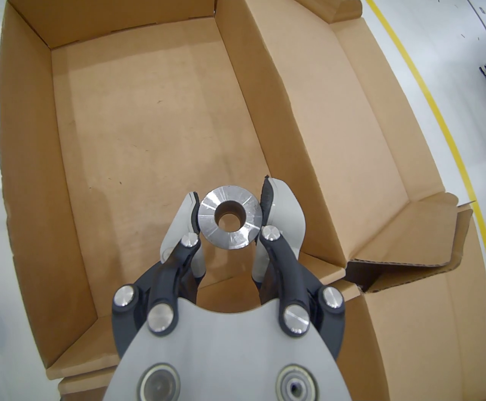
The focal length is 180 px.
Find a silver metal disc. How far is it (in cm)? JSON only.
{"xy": [228, 199], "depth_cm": 11.1}
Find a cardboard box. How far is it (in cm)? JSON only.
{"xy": [117, 123], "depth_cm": 18.8}
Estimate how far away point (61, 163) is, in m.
0.172
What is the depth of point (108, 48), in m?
0.199
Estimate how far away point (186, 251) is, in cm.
8.4
